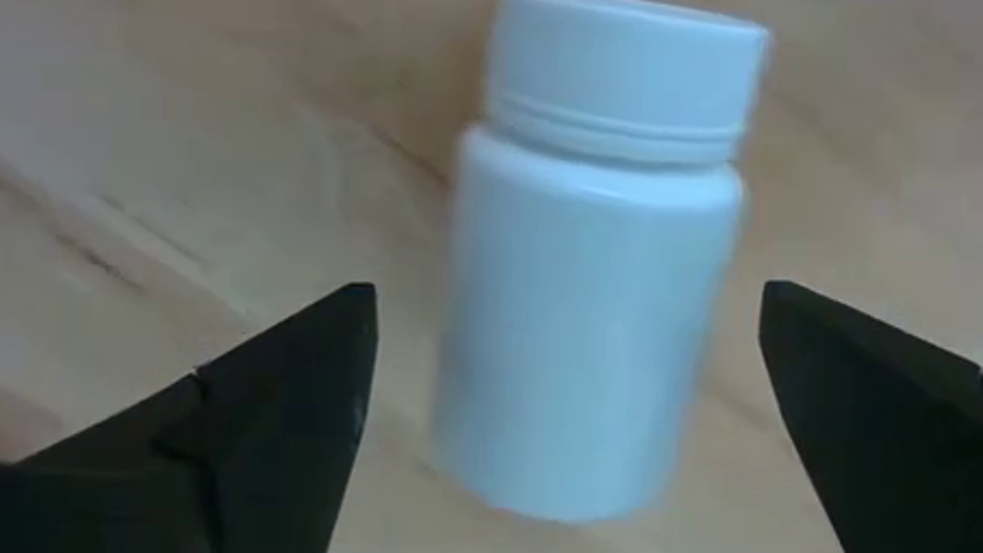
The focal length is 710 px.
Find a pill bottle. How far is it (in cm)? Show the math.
Pixel: (593, 280)
Edge pixels: (546, 519), (632, 0)
Size in pixels = sqrt((632 - 546)**2 + (519 - 0)**2) = 526 px
Physical size ~ 7.0 cm
Depth = focal length * physical size / size in pixels = 710 * 7.0 / 526 = 9.4 cm
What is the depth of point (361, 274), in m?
0.13
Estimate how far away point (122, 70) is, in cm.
11.9
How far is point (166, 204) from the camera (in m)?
0.13
